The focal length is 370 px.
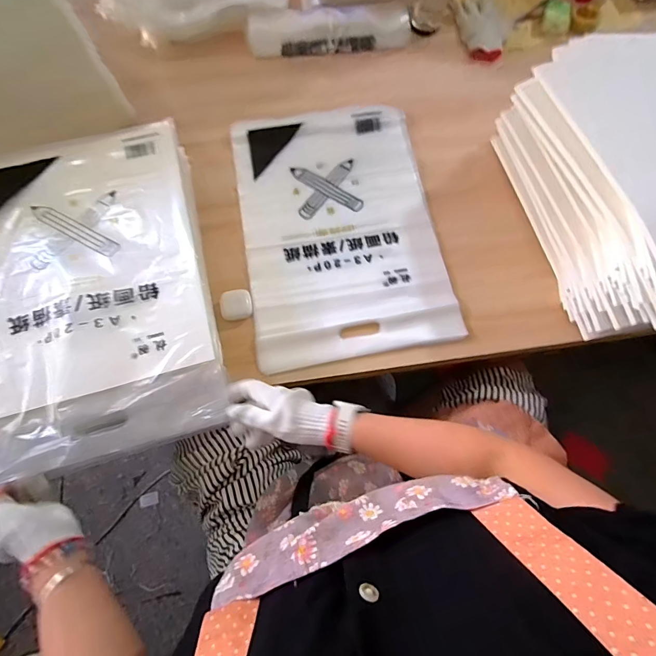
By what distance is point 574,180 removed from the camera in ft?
1.749

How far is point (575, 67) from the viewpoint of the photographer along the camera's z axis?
2.344ft

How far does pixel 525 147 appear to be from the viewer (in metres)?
0.626

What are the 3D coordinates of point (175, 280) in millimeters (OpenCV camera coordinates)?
(-213, -67, 518)

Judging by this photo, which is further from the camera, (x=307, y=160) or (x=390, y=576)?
(x=307, y=160)

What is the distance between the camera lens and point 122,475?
4.401 feet

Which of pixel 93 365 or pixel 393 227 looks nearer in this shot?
pixel 93 365

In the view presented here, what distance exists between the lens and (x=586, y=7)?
0.877 metres

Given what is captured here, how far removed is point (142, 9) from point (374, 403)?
1.070m

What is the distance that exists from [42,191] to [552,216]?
0.800 meters

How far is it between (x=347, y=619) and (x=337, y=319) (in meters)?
0.437

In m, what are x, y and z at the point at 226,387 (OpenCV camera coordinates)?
(-0.133, 0.077, 0.487)

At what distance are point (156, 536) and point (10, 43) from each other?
137.1 cm

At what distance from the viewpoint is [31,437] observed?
0.445 metres

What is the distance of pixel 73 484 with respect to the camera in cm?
132.6

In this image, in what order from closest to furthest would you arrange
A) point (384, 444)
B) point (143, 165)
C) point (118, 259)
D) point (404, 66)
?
point (384, 444) < point (118, 259) < point (143, 165) < point (404, 66)

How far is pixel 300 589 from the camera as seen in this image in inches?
9.29

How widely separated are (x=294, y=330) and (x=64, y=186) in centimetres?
41.9

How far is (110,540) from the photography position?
1275 mm

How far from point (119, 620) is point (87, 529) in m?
1.086

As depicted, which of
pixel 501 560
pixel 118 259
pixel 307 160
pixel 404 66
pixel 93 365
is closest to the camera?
pixel 501 560

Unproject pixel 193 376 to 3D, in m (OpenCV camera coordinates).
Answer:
(-0.174, 0.062, 0.481)
